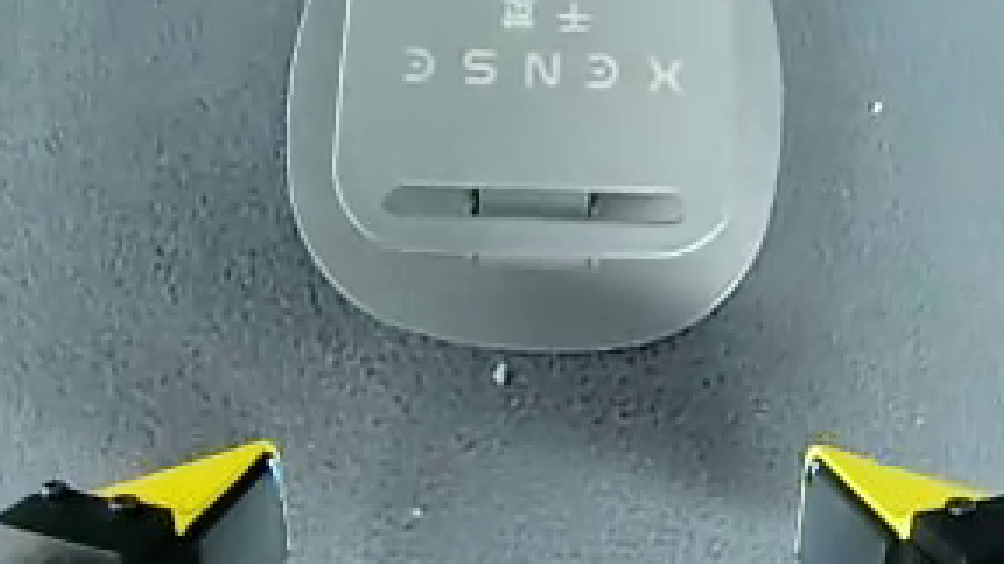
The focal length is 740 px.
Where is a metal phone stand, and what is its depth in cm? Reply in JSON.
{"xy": [536, 92], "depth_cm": 10.4}
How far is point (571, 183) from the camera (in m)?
0.103
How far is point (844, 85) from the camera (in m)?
0.124
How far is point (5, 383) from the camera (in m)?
0.114
